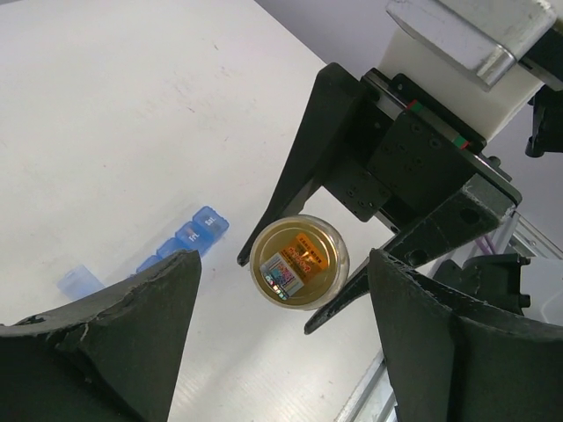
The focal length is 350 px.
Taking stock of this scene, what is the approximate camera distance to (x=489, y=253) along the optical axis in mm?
552

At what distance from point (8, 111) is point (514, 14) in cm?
51.4

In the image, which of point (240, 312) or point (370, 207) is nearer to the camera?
point (370, 207)

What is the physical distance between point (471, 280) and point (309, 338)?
19.3 cm

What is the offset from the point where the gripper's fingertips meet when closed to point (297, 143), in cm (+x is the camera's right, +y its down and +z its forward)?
(0.8, -5.4, 2.8)

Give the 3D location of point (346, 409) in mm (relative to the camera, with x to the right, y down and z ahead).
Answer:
(72, 218, 382)

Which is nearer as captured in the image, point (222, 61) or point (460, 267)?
point (460, 267)

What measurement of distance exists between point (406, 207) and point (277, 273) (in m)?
0.101

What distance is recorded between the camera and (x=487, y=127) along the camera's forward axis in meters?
0.142

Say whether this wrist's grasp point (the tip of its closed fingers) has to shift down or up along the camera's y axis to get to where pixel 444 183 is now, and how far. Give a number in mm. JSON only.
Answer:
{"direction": "up", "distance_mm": 32}

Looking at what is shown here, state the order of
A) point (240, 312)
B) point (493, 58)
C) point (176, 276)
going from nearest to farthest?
point (493, 58), point (176, 276), point (240, 312)

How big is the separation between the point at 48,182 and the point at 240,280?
247 mm

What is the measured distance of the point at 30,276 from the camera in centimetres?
34.4

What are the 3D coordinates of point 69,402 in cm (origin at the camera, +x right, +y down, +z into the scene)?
(-4.1, 3.6, 6.5)

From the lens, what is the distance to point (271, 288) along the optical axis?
0.151m

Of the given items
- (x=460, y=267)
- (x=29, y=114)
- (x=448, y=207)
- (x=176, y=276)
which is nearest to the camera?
(x=176, y=276)

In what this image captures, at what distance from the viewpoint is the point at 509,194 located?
137mm

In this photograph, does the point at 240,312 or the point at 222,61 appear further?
the point at 222,61

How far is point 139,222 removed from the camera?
15.86 inches

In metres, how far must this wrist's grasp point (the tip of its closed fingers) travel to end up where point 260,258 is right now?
0.010

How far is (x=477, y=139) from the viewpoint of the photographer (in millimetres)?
146

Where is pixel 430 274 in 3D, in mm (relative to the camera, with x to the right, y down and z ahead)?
(220, 89, 507)

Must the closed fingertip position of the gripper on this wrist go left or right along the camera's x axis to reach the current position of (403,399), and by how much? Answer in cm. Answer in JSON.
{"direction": "right", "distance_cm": 3.7}

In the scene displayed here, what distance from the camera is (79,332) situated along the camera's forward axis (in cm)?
6.4

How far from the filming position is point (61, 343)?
0.194 feet

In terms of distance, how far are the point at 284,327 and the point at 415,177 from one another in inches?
11.15

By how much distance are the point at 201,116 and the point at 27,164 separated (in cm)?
22.4
